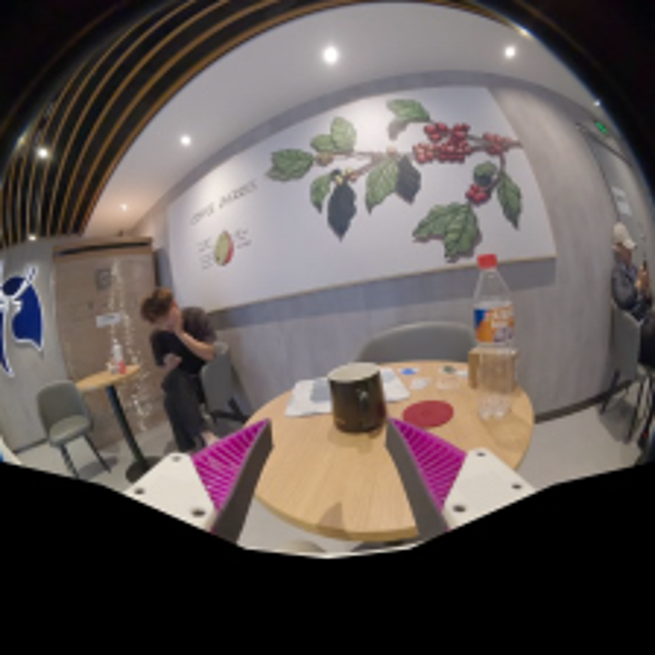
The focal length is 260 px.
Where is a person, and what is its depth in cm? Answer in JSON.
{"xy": [182, 364], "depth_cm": 159.0}
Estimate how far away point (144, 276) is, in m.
2.108
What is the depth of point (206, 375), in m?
1.620
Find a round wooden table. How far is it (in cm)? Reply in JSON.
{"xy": [328, 483], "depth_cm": 29.3}
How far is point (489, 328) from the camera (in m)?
0.308
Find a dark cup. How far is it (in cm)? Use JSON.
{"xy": [355, 399], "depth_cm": 39.9}
